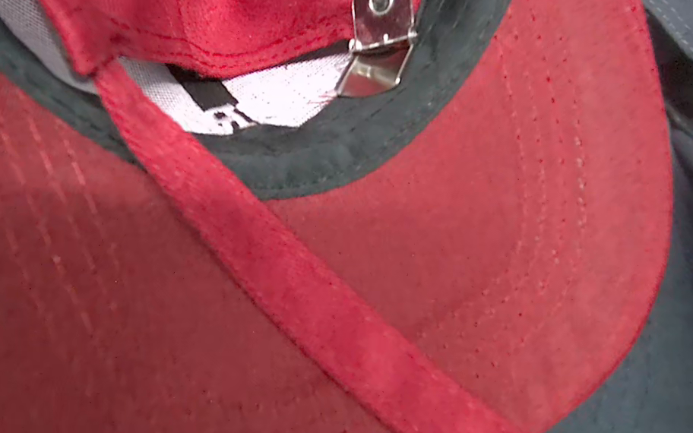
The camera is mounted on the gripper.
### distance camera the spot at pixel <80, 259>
Looks like 0.075 meters.

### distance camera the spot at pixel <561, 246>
Looks like 0.134 meters.

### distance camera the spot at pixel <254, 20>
Looks like 0.135 meters.

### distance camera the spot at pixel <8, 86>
Looks like 0.075 meters.

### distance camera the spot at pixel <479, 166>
Looks like 0.133 meters.

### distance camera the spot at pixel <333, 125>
Looks like 0.126 meters.

